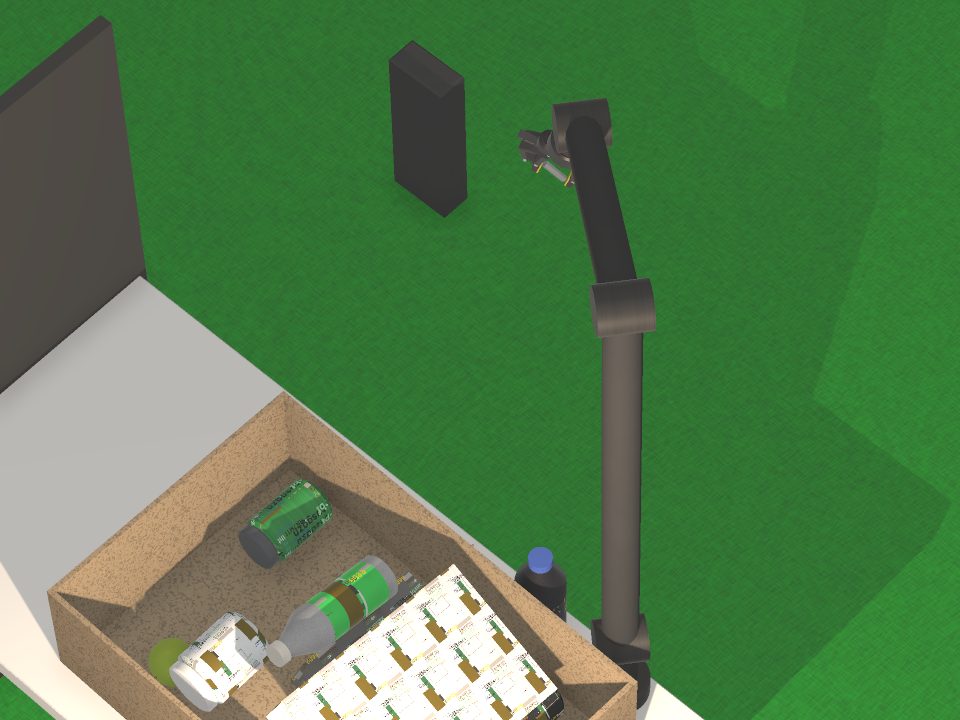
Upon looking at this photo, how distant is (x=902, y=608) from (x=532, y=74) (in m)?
1.09

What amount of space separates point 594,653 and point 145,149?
1.70m

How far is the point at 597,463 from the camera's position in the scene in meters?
6.01

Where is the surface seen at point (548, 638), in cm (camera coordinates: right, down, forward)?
(8.3, 33.7, 500.0)

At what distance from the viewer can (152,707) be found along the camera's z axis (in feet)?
16.30

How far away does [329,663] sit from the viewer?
485.4cm

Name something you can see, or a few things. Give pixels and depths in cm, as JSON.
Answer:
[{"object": "jar", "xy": [285, 523], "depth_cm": 515.3}, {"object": "box", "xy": [427, 666], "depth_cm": 490.3}]

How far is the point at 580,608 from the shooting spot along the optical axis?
5878 mm

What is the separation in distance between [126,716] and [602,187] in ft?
3.07

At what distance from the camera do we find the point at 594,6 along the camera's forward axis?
6487 mm

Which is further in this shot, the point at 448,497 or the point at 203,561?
the point at 448,497

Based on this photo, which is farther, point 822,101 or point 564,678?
point 822,101

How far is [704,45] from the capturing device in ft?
21.13

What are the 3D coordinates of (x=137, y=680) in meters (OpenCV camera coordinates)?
(-0.410, 0.383, 4.942)

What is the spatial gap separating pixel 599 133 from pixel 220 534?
31.07 inches

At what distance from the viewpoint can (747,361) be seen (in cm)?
611.0

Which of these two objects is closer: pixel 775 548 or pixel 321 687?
pixel 321 687

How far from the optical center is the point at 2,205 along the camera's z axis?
5.07 meters
